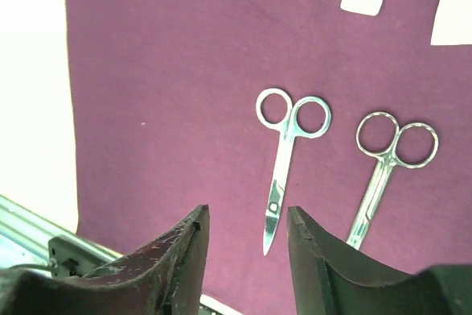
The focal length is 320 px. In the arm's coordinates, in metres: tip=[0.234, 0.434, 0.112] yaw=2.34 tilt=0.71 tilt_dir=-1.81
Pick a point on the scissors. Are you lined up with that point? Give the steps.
Scissors: at (288, 127)
Where the gripper would land if it went straight down: (303, 166)
Error right in the image ~ -0.012 m
Error up in the image ~ 0.028 m
Image right, in the arm's axes = (cos(yaw), sin(yaw)) = (cos(2.34), sin(2.34)) = (-0.696, 0.718)
Image up, in the arm's axes = (-sin(yaw), cos(yaw)) = (-0.718, -0.696)
Move = error right * image right + error up * image up = -0.012 * (-0.696, 0.718) + 0.028 * (-0.718, -0.696) = (-0.012, -0.028) m
New position = tip + move = (0.234, 0.434) + (-0.012, -0.028) = (0.222, 0.406) m
Length of the move = sqrt((-0.012)**2 + (-0.028)**2) = 0.030 m
Lined up (within 0.02 m)? 0.030 >= 0.02, so no
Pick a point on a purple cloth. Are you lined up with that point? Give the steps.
Purple cloth: at (175, 54)
Where the gripper would land if it went straight down: (303, 166)
Error right in the image ~ -0.104 m
Error up in the image ~ 0.078 m
Image right, in the arm's axes = (cos(yaw), sin(yaw)) = (cos(2.34), sin(2.34)) = (-0.696, 0.718)
Image up, in the arm's axes = (-sin(yaw), cos(yaw)) = (-0.718, -0.696)
Move = error right * image right + error up * image up = -0.104 * (-0.696, 0.718) + 0.078 * (-0.718, -0.696) = (0.016, -0.129) m
New position = tip + move = (0.234, 0.434) + (0.016, -0.129) = (0.250, 0.305) m
Length of the move = sqrt(0.016**2 + (-0.129)**2) = 0.130 m
Lined up (within 0.02 m)? 0.130 >= 0.02, so no
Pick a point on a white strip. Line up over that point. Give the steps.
White strip: at (461, 14)
Where the gripper would land if it went straight down: (303, 166)
Error right in the image ~ 0.084 m
Error up in the image ~ 0.095 m
Image right, in the arm's axes = (cos(yaw), sin(yaw)) = (cos(2.34), sin(2.34)) = (-0.696, 0.718)
Image up, in the arm's axes = (-sin(yaw), cos(yaw)) = (-0.718, -0.696)
Move = error right * image right + error up * image up = 0.084 * (-0.696, 0.718) + 0.095 * (-0.718, -0.696) = (-0.127, -0.006) m
New position = tip + move = (0.234, 0.434) + (-0.127, -0.006) = (0.107, 0.428) m
Length of the move = sqrt((-0.127)**2 + (-0.006)**2) = 0.127 m
Lined up before the move (within 0.02 m)? 0.127 >= 0.02, so no
